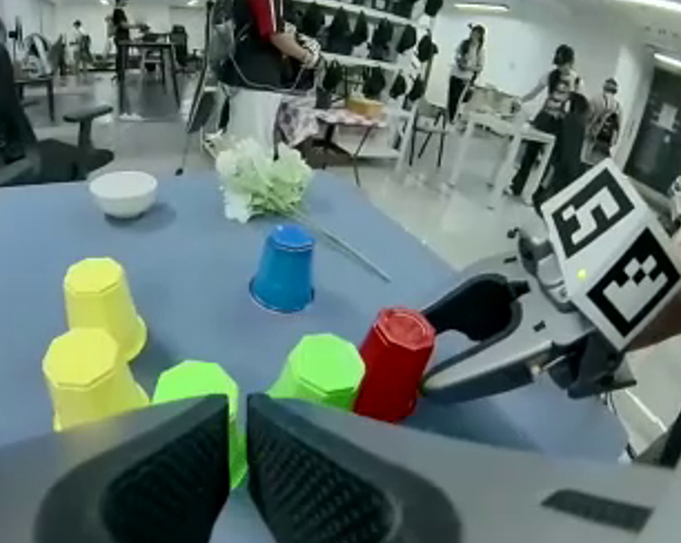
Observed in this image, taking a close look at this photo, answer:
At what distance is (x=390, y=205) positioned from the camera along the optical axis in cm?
261.6

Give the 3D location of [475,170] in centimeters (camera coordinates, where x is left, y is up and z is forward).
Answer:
(-165.9, 117.2, 402.3)

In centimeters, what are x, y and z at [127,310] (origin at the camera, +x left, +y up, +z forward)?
(17.3, -3.7, 24.0)

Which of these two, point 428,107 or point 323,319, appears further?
point 428,107

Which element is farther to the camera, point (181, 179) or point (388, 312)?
point (181, 179)

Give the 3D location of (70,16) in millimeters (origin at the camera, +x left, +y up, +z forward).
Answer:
(3987, 4066, 3201)

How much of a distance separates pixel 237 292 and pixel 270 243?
0.07 m

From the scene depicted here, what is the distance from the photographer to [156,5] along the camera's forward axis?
3619mm

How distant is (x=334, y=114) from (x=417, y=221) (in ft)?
3.15

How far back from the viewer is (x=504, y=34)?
440.6 centimetres

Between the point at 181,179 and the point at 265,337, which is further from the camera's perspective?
the point at 181,179

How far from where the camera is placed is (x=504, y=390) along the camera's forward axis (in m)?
0.23

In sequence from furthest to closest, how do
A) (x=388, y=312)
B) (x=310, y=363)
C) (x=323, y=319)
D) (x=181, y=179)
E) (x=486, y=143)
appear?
(x=486, y=143)
(x=181, y=179)
(x=323, y=319)
(x=388, y=312)
(x=310, y=363)

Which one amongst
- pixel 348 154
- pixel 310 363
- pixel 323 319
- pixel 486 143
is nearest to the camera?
pixel 310 363

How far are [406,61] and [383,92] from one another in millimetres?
376

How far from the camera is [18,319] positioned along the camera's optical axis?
22.8cm

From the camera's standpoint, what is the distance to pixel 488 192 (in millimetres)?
3472

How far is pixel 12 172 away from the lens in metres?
0.57

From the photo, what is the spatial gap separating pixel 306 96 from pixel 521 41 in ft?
13.68

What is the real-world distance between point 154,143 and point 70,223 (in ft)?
8.91

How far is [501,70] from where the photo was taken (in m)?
4.62

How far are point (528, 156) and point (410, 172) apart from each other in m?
1.30

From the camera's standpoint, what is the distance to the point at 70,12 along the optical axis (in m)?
3.17
